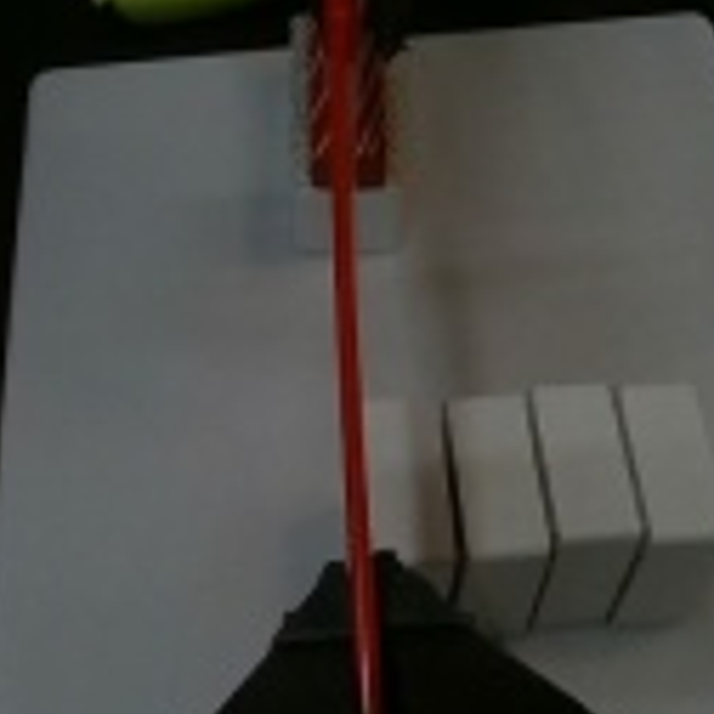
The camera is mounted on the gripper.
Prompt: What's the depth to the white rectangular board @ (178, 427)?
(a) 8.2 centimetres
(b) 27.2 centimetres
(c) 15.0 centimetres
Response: b

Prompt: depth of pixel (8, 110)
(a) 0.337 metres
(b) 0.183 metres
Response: a

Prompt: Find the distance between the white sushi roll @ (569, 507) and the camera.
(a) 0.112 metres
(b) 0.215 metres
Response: b

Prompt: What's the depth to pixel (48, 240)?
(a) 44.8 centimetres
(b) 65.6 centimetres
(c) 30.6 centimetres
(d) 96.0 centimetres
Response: c

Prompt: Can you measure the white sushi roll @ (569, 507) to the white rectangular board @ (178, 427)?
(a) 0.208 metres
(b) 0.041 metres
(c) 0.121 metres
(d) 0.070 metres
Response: c

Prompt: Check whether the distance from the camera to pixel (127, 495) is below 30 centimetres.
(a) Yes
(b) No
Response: a

